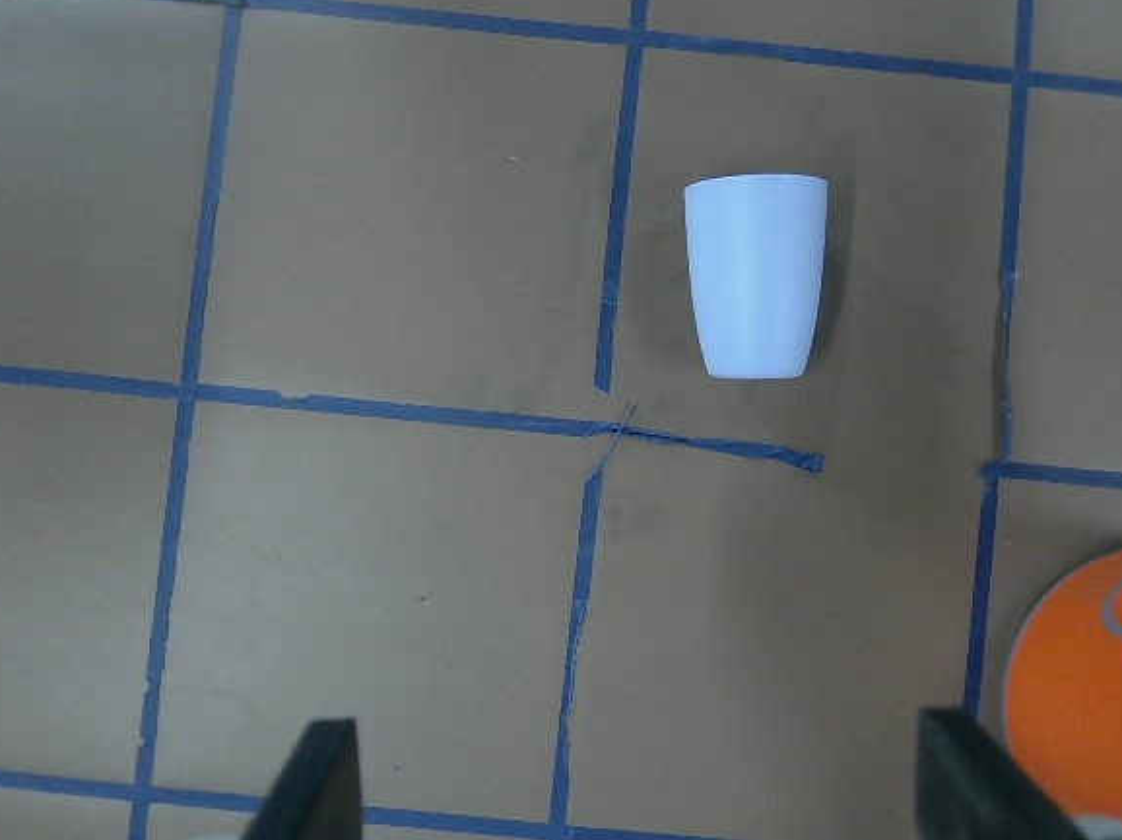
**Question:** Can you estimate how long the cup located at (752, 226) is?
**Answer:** About 10.6cm.

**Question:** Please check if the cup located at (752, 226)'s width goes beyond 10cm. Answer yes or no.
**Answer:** no

